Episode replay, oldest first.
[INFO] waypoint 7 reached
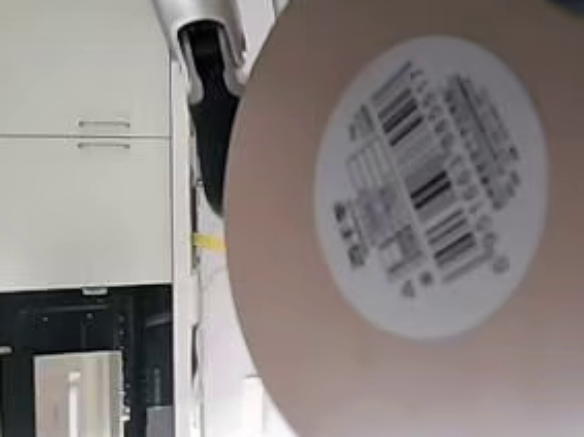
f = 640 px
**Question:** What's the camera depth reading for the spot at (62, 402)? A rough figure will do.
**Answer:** The range from the camera to the spot at (62, 402) is 156 cm.

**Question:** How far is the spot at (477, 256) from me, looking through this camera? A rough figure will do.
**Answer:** The spot at (477, 256) appears at a camera distance of 7 cm.

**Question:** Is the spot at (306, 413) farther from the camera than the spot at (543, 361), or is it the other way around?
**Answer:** When the spot at (306, 413) and the spot at (543, 361) are compared by camera distance, the farther is the spot at (306, 413).

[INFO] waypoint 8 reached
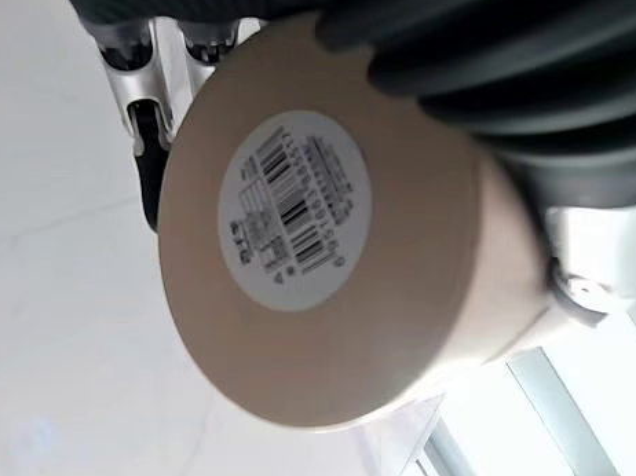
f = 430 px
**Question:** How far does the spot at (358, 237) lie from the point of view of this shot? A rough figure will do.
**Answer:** Relative to the camera, the spot at (358, 237) sits at a depth of 7 cm.

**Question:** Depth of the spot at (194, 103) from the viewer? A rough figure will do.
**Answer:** The distance between the lens and the spot at (194, 103) is 10 cm.

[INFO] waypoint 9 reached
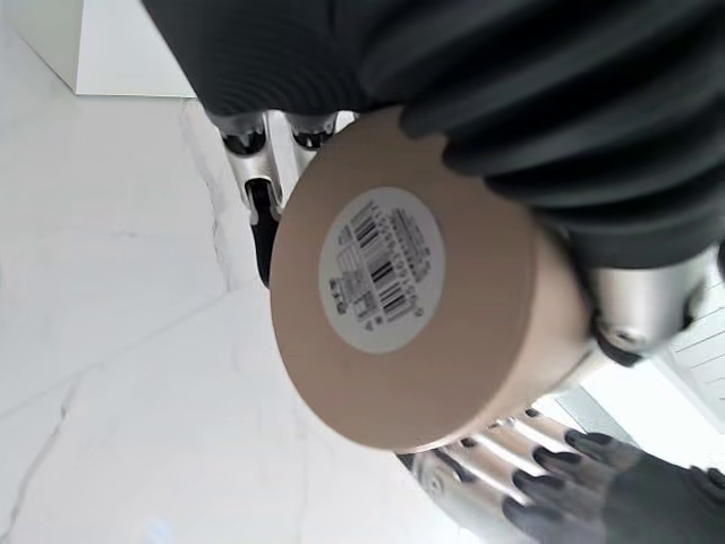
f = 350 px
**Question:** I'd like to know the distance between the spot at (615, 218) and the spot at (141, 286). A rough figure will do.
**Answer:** Going straight from the spot at (615, 218) to the spot at (141, 286) covers 60 cm.

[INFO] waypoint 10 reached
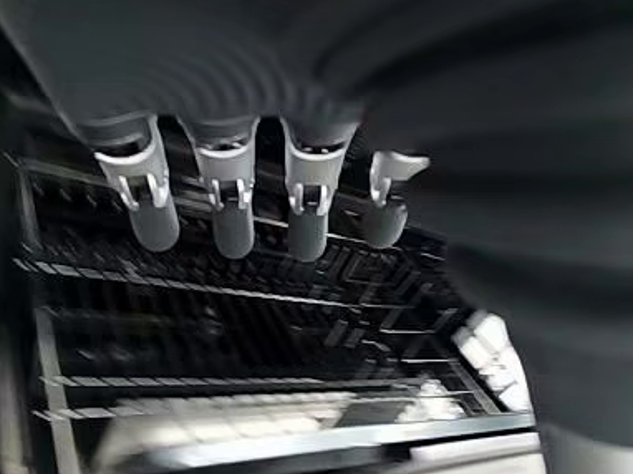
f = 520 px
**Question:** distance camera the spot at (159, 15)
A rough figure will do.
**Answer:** The distance from the camera to the spot at (159, 15) comes out to 7 cm.

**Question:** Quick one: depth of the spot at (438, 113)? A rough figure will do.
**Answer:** Seen from the camera, the spot at (438, 113) lies at a depth of 7 cm.

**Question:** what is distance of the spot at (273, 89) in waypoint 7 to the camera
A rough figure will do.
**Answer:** Measured from the camera, the spot at (273, 89) in waypoint 7 is 10 cm away.

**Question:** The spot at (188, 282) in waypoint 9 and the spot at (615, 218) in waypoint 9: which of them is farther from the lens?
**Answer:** Of the spot at (188, 282) in waypoint 9 and the spot at (615, 218) in waypoint 9, the more distant from the viewpoint is the spot at (188, 282) in waypoint 9.

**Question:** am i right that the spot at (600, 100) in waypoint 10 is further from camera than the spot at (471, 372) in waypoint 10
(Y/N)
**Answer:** N

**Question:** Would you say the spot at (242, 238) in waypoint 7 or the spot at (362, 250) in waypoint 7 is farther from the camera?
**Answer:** Of the spot at (242, 238) in waypoint 7 and the spot at (362, 250) in waypoint 7, the one with the larger depth is the spot at (242, 238) in waypoint 7.

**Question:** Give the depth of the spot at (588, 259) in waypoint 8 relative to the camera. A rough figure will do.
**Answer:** In camera coordinates, the spot at (588, 259) in waypoint 8 has a depth of 8 cm.

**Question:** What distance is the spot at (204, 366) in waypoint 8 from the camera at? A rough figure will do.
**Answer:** Seen from the camera, the spot at (204, 366) in waypoint 8 lies at a depth of 10 cm.

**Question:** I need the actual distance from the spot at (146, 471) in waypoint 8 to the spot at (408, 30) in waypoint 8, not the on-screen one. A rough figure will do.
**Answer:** A string stretched from the spot at (146, 471) in waypoint 8 to the spot at (408, 30) in waypoint 8 would measure 70 cm.

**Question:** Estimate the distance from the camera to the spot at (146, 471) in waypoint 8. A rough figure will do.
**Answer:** The camera is separated from the spot at (146, 471) in waypoint 8 by 60 cm.

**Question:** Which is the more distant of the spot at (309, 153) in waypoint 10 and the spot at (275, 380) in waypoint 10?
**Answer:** Of the spot at (309, 153) in waypoint 10 and the spot at (275, 380) in waypoint 10, the one with the larger depth is the spot at (275, 380) in waypoint 10.

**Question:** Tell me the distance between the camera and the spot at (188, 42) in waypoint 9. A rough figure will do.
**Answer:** The z-distance from the camera to the spot at (188, 42) in waypoint 9 is 6 cm.

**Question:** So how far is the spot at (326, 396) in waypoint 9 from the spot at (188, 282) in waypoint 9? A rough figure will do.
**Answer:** The distance separating the spot at (326, 396) in waypoint 9 and the spot at (188, 282) in waypoint 9 is roughly 52 cm.

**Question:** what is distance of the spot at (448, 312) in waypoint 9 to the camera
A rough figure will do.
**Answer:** Looking through the camera, the spot at (448, 312) in waypoint 9 is about 7 cm away.

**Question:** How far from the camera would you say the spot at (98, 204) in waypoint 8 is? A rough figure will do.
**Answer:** The range from the camera to the spot at (98, 204) in waypoint 8 is 68 cm.

